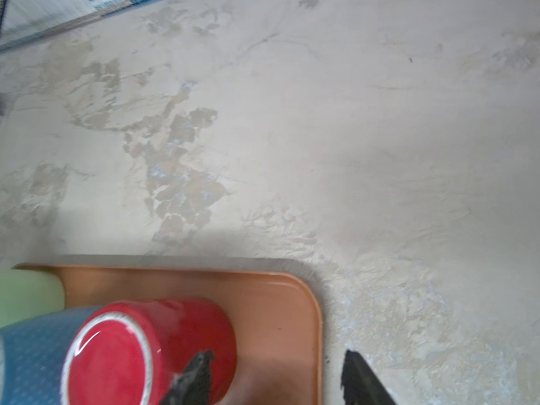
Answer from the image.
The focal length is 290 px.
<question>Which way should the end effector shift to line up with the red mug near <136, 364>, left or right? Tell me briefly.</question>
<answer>Should be left.</answer>
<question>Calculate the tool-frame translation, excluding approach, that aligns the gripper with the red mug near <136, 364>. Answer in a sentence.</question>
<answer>You'd move 8.0 cm left and 6.5 cm down.</answer>
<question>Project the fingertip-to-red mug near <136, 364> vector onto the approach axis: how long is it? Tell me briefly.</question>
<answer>Close to 5.2 cm.</answer>
